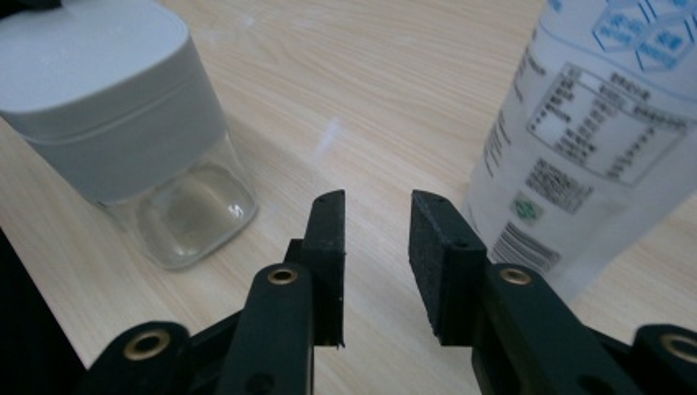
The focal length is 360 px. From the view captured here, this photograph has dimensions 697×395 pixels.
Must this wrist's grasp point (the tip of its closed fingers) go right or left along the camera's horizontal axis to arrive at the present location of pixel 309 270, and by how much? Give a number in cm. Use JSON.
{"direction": "left", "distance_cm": 1.7}

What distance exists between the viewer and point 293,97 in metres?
0.30

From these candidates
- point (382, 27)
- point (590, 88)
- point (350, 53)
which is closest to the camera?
point (590, 88)

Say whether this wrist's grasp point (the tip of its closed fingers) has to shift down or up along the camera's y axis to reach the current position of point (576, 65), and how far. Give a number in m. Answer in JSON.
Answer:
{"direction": "up", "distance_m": 0.048}

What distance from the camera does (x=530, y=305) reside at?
2.43 inches

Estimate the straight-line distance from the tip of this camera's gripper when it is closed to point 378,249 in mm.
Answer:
97

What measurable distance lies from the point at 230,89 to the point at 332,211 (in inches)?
9.97

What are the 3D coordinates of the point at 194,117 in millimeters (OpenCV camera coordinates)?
(-65, -34, 151)

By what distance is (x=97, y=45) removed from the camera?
0.14 meters

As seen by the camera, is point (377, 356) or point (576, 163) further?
point (377, 356)

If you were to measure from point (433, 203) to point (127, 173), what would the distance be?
12.1 cm

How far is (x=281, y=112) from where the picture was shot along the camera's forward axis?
0.28m

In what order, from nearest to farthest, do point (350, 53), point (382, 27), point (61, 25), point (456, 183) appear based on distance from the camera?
point (61, 25) → point (456, 183) → point (350, 53) → point (382, 27)

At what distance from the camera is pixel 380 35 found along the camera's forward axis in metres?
0.35

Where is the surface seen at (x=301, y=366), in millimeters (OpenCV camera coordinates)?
(-6, 24, 50)

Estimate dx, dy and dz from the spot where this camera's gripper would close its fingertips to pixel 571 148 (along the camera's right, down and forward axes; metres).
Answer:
(0.068, -0.023, 0.010)

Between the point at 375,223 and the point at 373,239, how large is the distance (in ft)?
0.04

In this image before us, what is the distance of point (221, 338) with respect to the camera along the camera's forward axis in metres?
0.07

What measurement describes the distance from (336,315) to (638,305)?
18.3 centimetres

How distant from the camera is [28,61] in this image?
12.9cm

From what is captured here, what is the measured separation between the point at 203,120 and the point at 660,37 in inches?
6.21

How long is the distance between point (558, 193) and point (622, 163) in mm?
24

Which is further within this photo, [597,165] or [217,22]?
[217,22]

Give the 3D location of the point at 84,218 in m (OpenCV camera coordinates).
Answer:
(-0.171, 0.014, 0.230)

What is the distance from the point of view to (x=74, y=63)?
0.13 m

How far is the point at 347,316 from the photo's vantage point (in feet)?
0.60

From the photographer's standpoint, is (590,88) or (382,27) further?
(382,27)
